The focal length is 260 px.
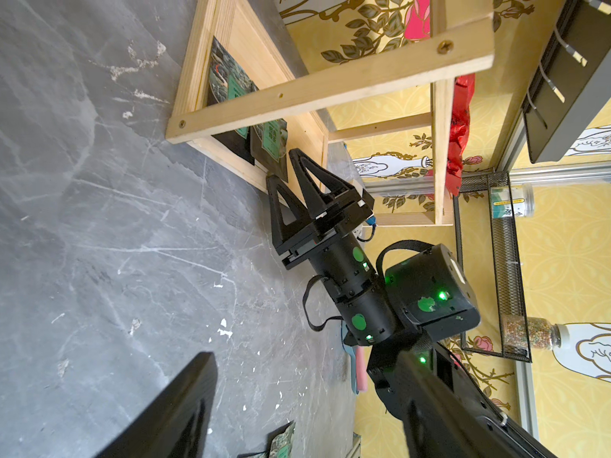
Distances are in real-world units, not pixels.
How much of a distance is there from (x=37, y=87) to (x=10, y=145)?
3.6 centimetres

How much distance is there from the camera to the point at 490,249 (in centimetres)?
75.5

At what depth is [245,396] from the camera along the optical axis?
30.6cm

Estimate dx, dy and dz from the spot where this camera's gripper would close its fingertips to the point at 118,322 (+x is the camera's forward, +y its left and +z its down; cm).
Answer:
(8.6, 13.3, 1.5)

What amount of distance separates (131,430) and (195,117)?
0.196 m

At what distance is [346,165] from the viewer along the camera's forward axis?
0.687 metres

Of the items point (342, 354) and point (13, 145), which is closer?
point (13, 145)

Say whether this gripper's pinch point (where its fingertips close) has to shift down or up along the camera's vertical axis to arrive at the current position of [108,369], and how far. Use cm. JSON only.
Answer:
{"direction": "down", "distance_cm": 4.3}

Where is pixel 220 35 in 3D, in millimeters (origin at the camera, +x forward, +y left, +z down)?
(242, 83, -176)

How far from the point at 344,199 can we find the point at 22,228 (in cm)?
23.0

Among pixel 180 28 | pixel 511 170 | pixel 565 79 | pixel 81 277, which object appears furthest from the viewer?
pixel 511 170

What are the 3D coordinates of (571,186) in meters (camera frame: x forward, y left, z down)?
(0.725, -0.745, -0.113)

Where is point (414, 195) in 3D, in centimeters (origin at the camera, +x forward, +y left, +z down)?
(90.2, -38.3, -11.0)

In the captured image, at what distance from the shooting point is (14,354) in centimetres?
13.7

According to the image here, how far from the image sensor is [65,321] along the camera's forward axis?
0.156 m

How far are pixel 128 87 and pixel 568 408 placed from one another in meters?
0.988

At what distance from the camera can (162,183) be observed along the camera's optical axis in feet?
0.699

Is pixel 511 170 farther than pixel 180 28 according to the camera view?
Yes

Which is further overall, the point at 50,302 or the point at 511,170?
the point at 511,170

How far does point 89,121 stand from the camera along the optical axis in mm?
166

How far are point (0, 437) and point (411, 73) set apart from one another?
0.901 ft

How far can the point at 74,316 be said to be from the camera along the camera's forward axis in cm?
16.0

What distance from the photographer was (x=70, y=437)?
15.9cm

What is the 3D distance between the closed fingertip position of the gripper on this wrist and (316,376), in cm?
44.7

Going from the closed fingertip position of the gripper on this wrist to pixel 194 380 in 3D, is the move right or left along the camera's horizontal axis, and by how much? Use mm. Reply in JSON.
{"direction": "left", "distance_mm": 33}

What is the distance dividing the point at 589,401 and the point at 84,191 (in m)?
0.988

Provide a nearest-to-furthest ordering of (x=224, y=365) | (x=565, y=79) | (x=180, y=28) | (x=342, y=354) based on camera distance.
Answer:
(x=180, y=28) < (x=224, y=365) < (x=565, y=79) < (x=342, y=354)
